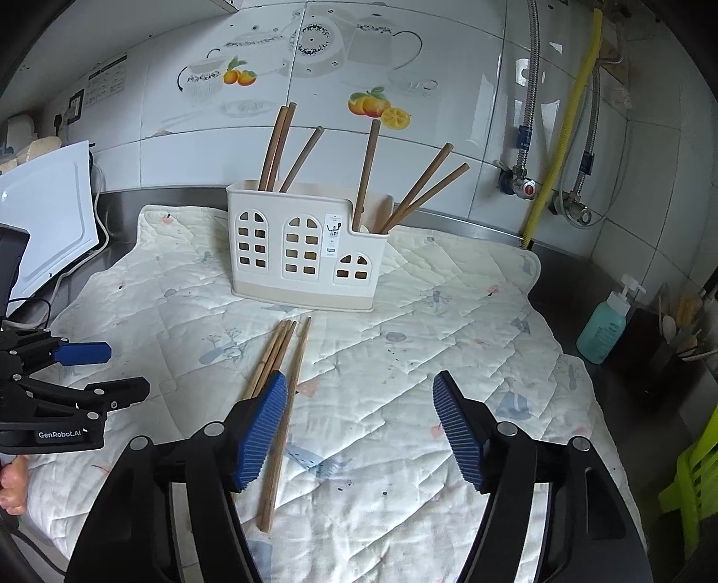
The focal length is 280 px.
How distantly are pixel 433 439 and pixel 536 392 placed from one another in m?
0.154

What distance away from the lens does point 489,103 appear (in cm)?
33.9

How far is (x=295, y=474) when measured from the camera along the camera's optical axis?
0.167 meters

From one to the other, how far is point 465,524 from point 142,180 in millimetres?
731

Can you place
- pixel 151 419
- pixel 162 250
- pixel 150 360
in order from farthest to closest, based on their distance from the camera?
pixel 162 250, pixel 150 360, pixel 151 419

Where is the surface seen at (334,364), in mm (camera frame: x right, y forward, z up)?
(-25, 271, -73)

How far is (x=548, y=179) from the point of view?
373mm

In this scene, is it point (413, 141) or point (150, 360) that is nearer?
point (150, 360)

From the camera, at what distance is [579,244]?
442 mm

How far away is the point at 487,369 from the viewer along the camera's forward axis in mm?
291

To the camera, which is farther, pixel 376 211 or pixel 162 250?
pixel 162 250

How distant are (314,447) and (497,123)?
20.07 inches

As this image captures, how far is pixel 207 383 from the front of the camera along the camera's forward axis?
0.218 meters

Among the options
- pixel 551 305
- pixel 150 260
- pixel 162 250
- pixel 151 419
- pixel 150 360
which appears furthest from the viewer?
pixel 551 305

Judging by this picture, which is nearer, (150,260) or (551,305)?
(150,260)

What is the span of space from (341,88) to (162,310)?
0.413m

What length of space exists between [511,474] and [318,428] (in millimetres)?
183

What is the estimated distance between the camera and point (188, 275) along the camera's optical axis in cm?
36.4

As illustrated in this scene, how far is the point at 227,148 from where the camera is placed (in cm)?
39.8

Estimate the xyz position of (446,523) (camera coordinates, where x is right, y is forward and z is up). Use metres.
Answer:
(0.064, 0.139, -0.166)

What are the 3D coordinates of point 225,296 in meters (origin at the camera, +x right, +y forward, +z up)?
(-0.176, 0.336, -0.006)

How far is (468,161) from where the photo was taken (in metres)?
0.397

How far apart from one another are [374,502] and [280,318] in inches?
8.95
